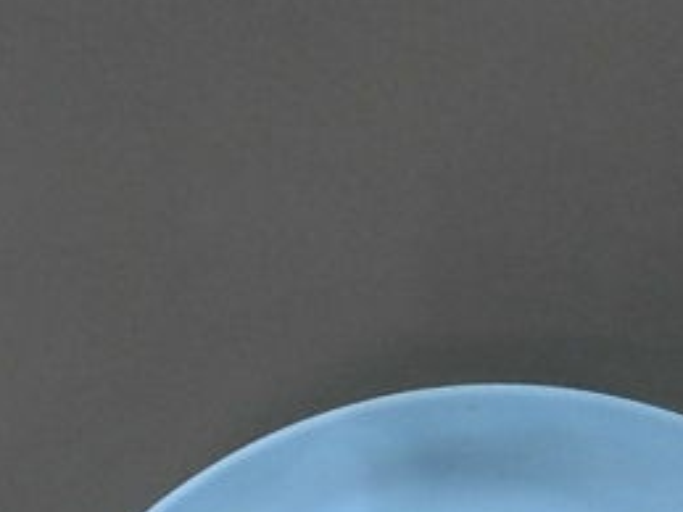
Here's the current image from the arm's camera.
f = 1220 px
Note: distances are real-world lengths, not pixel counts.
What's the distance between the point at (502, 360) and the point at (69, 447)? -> 3.2 inches
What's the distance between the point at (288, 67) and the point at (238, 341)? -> 2.1 inches
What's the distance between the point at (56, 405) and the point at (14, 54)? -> 2.6 inches
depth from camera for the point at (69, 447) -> 8.7 inches
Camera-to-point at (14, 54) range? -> 9.0 inches
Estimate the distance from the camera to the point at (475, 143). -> 9.2 inches
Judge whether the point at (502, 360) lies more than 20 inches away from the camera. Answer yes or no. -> no
